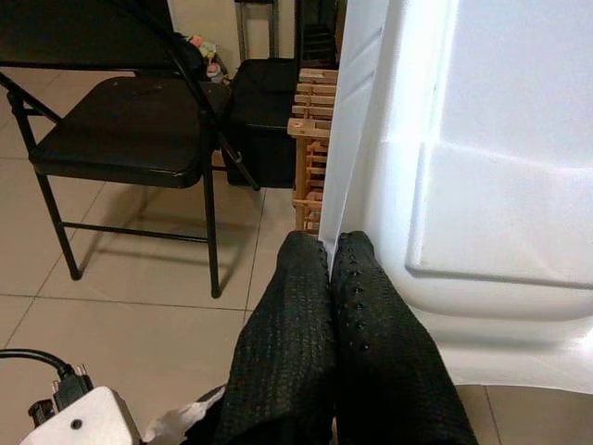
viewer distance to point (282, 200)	1145 millimeters.
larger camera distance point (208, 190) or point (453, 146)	Point (208, 190).
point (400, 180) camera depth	103 millimeters.
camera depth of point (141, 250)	1009 millimeters.
